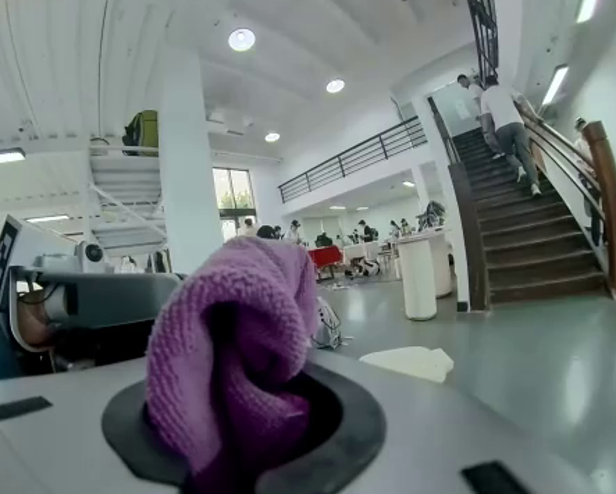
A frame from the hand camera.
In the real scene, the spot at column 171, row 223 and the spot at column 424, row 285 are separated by 2.06m, point to point.
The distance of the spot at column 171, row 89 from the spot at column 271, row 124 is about 6.80m.
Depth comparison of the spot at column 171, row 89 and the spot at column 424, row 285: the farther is the spot at column 424, row 285.
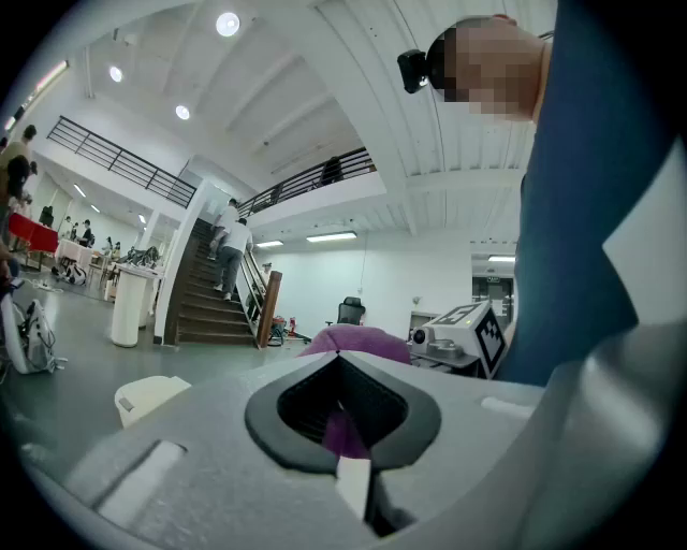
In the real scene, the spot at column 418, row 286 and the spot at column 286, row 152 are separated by 6.16m, point to point.
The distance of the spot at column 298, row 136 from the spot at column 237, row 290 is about 5.07m.
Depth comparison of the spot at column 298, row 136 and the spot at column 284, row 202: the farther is the spot at column 298, row 136.
